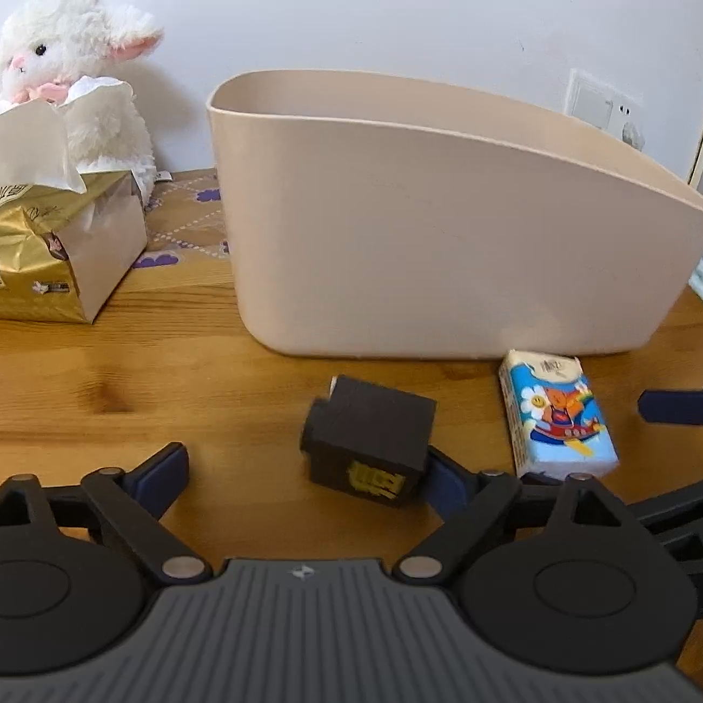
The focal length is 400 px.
(1) Point to a tall bin.
Solution: x=438, y=244
(2) Find the tabletop and give the pixel.
Solution: x=86, y=390
(3) Does this frame include the black box? (Y/N)
Solution: Y
